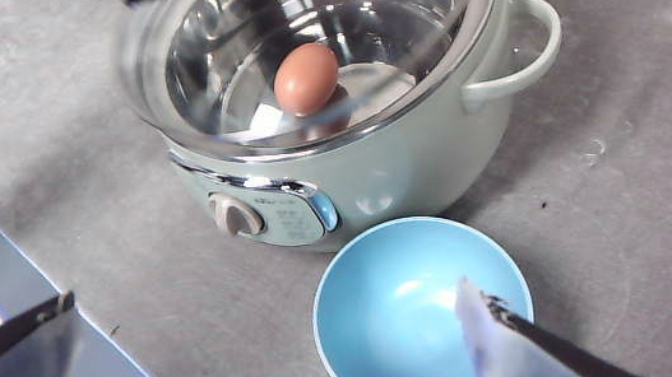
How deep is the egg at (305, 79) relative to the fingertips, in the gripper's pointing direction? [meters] The egg at (305, 79) is 0.288 m ahead.
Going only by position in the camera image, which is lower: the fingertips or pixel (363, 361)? Pixel (363, 361) is lower in the camera image.
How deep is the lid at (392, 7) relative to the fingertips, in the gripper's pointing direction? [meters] The lid at (392, 7) is 0.347 m ahead.
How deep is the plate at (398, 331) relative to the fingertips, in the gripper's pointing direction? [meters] The plate at (398, 331) is 0.197 m ahead.
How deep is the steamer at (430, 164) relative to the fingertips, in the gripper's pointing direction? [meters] The steamer at (430, 164) is 0.206 m ahead.
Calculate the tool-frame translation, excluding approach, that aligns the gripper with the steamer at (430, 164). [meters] You'd move 0.092 m to the right and 0.033 m down.
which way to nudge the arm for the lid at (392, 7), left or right Should be right.
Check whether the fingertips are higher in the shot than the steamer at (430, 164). No.
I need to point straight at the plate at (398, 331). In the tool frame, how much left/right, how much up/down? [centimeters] In the gripper's frame, pointing the fingers straight at the plate at (398, 331) calls for a shift of 8.0 cm to the right and 14.3 cm down.
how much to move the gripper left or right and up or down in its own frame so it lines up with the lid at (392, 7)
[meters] In gripper coordinates, pointing the fingers straight at the lid at (392, 7) calls for a shift of 0.091 m to the right and 0.048 m up.
